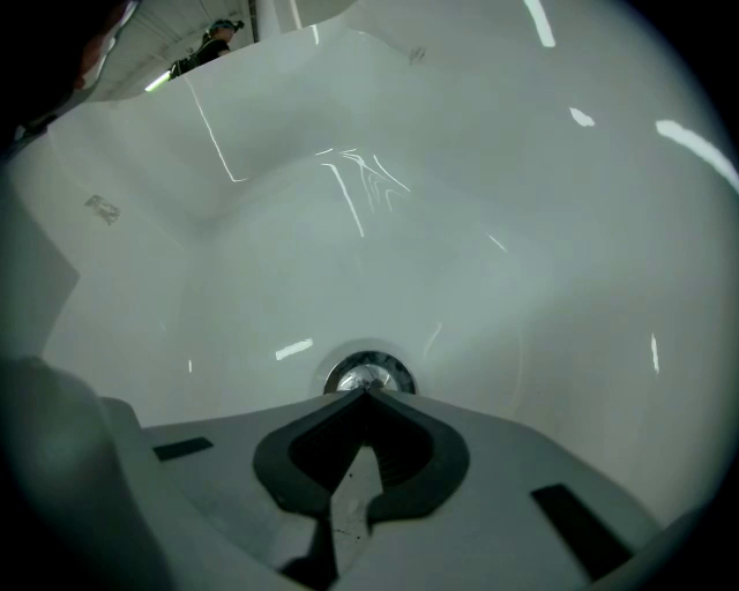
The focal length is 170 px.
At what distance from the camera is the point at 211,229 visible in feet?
1.036

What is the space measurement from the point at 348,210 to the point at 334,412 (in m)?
0.312

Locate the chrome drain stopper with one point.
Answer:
[367, 375]

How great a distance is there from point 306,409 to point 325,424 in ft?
0.051

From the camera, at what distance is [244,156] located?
1.154 feet

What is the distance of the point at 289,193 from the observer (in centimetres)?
32.3

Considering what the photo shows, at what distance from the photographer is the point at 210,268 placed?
0.278 metres

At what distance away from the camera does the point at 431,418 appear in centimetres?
6.4

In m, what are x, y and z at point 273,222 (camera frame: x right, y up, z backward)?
(-0.191, 0.155, -0.308)

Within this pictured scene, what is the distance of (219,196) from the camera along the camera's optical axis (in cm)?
33.9

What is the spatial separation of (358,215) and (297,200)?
14.2 centimetres

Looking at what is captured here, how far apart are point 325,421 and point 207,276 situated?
1.233 ft

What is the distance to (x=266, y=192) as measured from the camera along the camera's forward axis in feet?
1.089

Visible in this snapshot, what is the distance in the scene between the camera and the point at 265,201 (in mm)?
325

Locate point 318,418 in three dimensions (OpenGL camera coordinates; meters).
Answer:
(-0.023, -0.054, -0.070)
